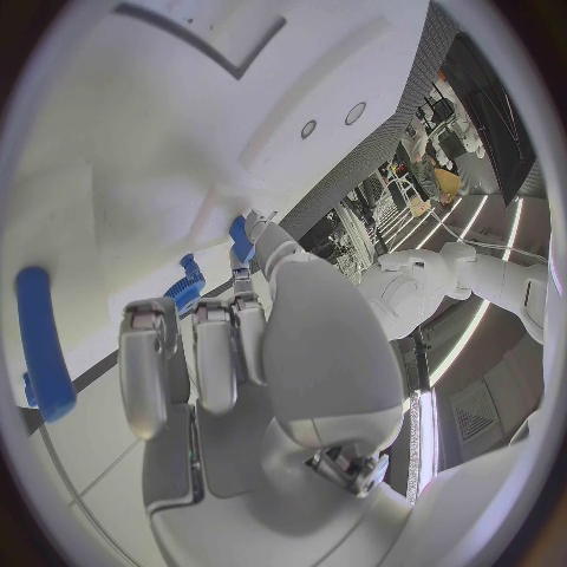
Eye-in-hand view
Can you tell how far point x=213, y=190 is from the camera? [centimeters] 8.9 centimeters.
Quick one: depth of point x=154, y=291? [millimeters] 132 millimeters.
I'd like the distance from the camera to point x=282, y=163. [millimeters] 108 millimeters.
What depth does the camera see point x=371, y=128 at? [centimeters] 13.6 centimeters.
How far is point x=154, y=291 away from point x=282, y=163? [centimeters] 15.3 centimeters.
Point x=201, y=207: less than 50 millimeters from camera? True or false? False.
